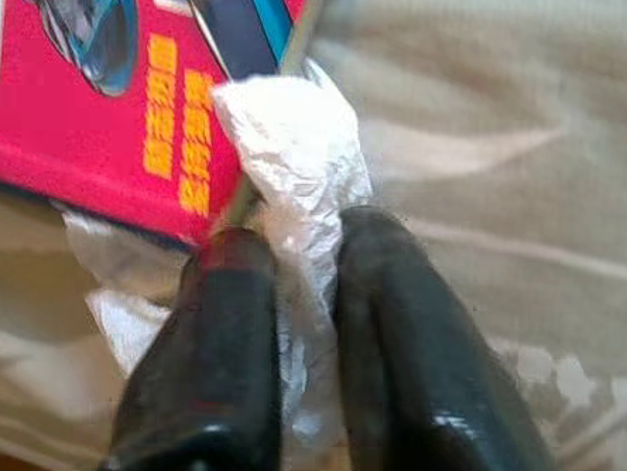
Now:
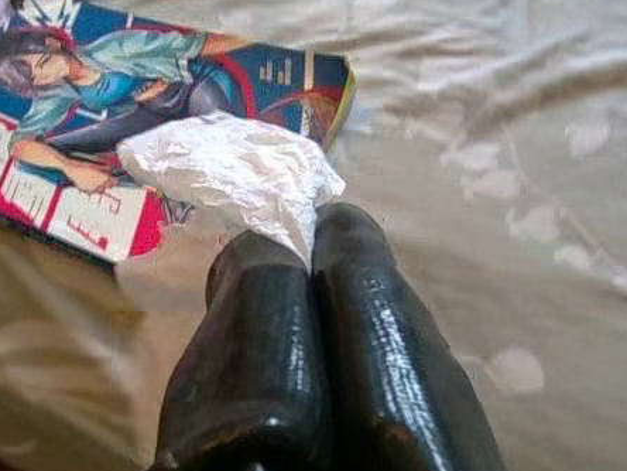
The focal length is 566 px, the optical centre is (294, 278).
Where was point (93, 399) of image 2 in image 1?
[10, 415]
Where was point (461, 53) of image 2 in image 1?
out of view
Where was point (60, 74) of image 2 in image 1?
out of view
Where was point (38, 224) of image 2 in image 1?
out of view
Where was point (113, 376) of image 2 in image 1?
[31, 382]
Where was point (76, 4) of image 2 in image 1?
out of view
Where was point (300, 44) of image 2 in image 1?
out of view
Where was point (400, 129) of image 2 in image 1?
out of view
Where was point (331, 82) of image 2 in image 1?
out of view
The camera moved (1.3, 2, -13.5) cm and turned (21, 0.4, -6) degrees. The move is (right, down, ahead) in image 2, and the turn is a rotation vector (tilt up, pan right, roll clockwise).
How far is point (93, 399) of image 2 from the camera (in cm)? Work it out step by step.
In image 1: (10, 415)
Lens distortion: small
Corrected for the turn = (10, 415) rotated by (-21, -0.4, 6) degrees = (-70, 630)
Shift in y = 630 - 399 = 231 px
Pixels from centre = 630 - 278 = 352 px
Depth = (focal length * move down - pixels from centre * move ahead) / shift = (566 * 2 - 352 * (-13.5)) / 231 = (1132 - (-4752)) / 231 = 5884 / 231 = 25.5 cm
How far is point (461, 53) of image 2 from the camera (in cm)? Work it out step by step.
In image 1: out of view, so can't triangulate
Estimated depth ≈ 32.3 cm
